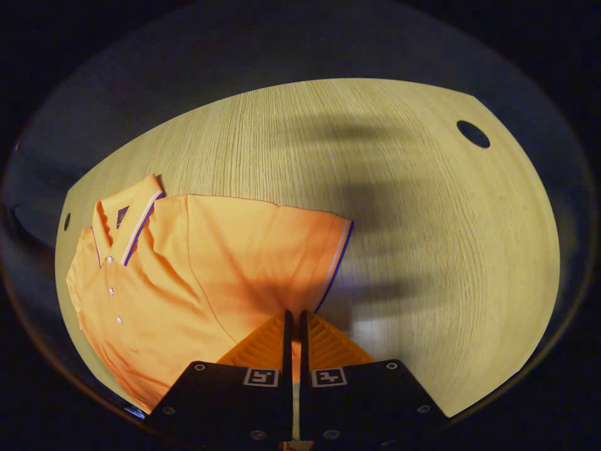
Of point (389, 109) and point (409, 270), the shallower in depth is point (409, 270).
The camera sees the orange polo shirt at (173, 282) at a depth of 14.7 cm.
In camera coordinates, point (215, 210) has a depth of 17.1 cm.
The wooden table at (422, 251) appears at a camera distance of 14.2 cm.
